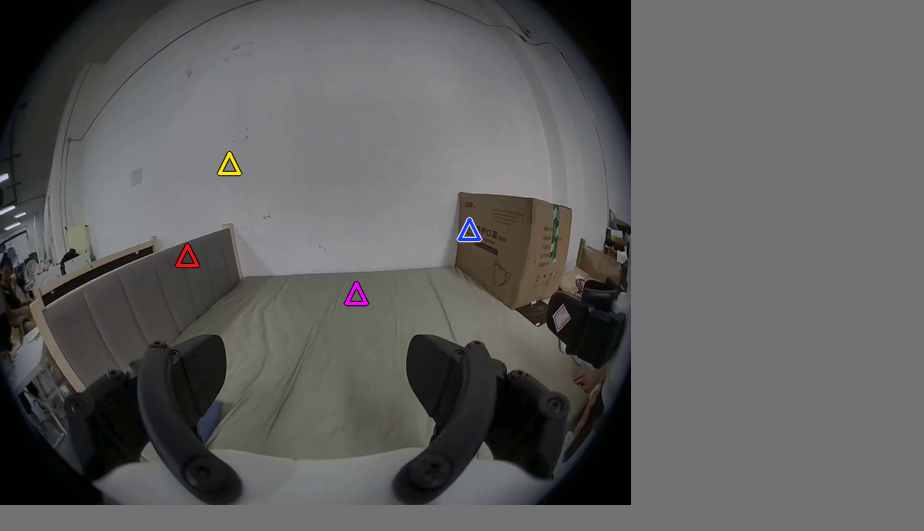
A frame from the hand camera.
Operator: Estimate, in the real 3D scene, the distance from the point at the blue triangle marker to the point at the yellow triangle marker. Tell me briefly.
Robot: Roughly 1583 millimeters.
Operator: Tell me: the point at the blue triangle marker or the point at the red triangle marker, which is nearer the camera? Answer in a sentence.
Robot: The point at the red triangle marker is in front.
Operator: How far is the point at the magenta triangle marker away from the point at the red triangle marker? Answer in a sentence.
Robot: I'd say 831 millimeters.
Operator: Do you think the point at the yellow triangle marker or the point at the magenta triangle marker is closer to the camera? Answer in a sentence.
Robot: The point at the magenta triangle marker is closer to the camera.
